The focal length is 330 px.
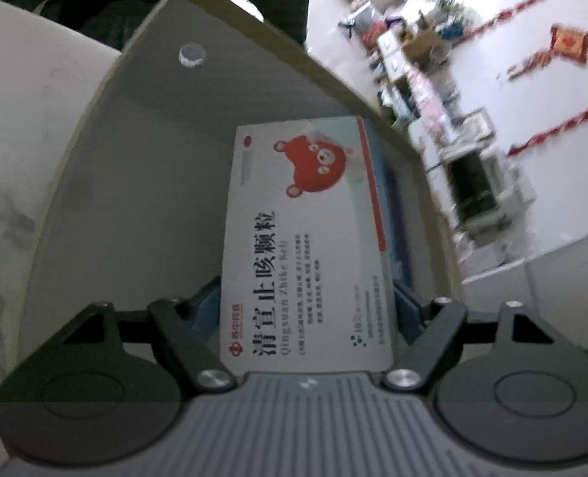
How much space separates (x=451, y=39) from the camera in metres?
2.364

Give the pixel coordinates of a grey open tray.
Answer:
(141,166)

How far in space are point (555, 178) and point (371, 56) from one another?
217.9cm

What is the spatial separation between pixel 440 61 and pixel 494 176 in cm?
144.7

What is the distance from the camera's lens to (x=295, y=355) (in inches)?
4.77

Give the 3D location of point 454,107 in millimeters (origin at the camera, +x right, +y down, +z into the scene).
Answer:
(1324, -1058, 2286)

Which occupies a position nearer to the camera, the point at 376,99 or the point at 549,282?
the point at 549,282

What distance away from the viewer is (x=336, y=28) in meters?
2.651

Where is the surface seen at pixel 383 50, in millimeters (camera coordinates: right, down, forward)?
(864, -1815, 2687)

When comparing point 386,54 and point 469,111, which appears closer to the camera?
point 469,111

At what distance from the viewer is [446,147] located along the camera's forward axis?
204.7 cm

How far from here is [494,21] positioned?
6.673 feet

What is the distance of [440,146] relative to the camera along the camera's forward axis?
205.6 cm

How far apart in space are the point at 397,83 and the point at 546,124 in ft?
4.366

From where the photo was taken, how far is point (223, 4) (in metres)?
0.151

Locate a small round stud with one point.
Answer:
[192,55]

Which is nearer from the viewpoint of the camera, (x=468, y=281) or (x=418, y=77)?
(x=468, y=281)

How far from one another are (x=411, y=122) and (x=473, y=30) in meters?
1.272

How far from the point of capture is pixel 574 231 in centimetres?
142.0

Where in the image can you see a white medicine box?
[307,240]
